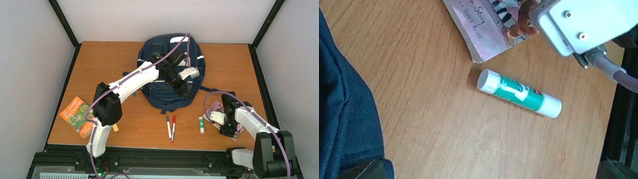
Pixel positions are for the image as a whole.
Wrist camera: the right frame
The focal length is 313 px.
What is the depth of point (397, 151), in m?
0.241
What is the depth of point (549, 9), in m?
0.215
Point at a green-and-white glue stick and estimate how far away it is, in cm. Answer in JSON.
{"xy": [519, 92], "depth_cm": 27.5}
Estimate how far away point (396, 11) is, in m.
0.255
